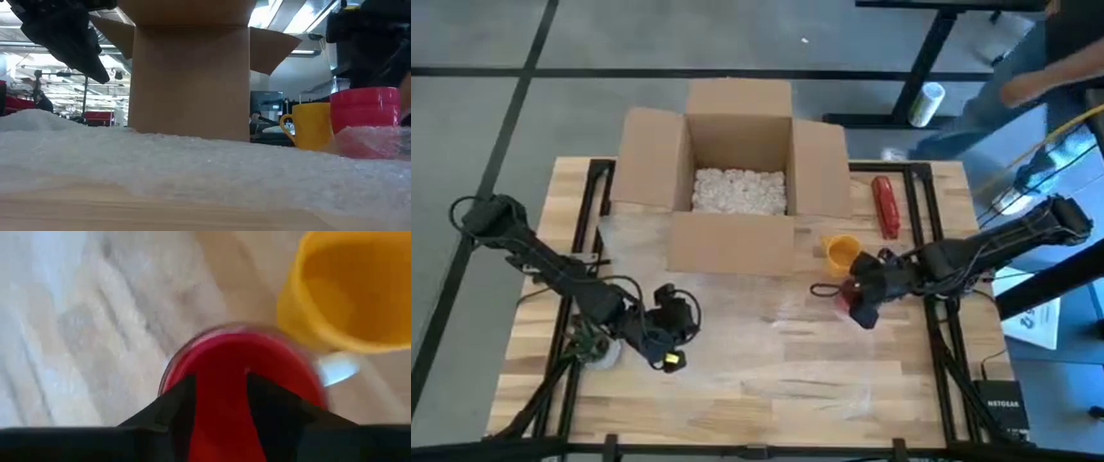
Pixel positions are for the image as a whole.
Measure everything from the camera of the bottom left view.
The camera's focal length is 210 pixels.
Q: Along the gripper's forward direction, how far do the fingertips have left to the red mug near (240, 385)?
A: 0.6 centimetres
